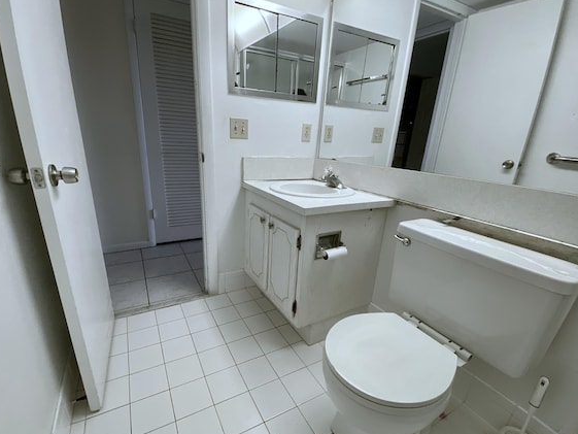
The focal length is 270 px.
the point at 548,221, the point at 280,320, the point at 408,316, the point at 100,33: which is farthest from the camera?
the point at 100,33

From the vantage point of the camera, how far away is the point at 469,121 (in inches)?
46.9

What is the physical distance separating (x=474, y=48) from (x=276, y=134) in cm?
99

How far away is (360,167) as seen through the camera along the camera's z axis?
161cm

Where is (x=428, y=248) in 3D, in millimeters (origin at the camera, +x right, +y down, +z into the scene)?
(504, 119, 1034)

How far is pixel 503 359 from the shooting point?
867 millimetres

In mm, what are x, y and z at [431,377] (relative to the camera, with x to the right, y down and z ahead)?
(404, 462, 798)

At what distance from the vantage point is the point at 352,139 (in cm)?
174

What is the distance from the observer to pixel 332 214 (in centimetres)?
124

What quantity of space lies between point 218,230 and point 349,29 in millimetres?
1414

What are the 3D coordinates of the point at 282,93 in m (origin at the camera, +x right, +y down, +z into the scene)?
(-0.04, -0.74, 1.67)

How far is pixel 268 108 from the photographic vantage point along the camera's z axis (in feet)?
5.39

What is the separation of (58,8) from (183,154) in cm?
137

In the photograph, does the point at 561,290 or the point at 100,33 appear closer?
the point at 561,290

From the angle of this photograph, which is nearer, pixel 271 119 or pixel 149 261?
pixel 271 119

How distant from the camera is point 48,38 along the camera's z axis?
90 centimetres

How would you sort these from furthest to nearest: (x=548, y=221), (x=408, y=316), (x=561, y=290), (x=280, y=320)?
(x=280, y=320)
(x=408, y=316)
(x=548, y=221)
(x=561, y=290)

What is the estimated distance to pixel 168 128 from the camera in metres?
2.30

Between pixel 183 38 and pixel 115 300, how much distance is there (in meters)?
2.02

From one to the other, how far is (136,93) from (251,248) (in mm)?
1570

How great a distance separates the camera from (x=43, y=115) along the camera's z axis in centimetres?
76

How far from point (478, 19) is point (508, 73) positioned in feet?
0.84

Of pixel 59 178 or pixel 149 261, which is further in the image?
pixel 149 261
